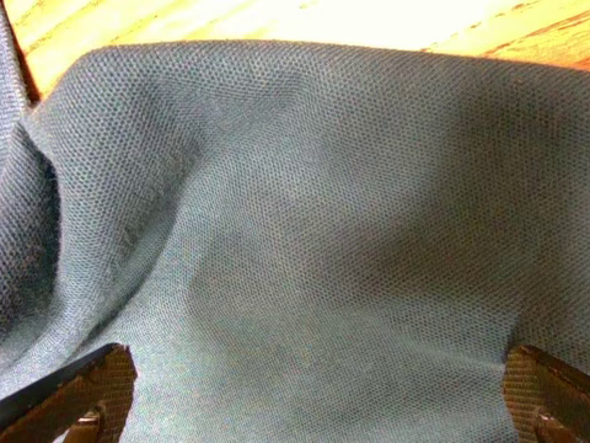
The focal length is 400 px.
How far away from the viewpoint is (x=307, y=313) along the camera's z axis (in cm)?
11.5

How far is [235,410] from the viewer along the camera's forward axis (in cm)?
13.3

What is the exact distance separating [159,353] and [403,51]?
4.61 inches

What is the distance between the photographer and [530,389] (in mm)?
82

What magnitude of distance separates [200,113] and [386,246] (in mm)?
59

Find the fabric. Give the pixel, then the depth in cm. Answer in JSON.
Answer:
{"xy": [322, 211], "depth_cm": 10.7}

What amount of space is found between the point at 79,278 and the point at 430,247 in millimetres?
98

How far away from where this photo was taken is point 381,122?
96mm

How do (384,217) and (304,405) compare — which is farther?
(304,405)

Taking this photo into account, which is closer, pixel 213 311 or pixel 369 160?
pixel 369 160

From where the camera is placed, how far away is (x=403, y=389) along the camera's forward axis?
113 mm

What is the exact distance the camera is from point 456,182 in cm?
9.6

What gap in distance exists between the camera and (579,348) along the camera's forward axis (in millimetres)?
94

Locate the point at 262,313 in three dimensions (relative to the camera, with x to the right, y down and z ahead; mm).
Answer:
(-9, 27, 120)

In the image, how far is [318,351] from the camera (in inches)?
4.64

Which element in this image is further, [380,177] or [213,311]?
[213,311]

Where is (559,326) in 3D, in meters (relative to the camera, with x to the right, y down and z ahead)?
(0.066, 0.026, 0.095)

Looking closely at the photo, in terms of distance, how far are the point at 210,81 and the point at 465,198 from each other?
0.07 m
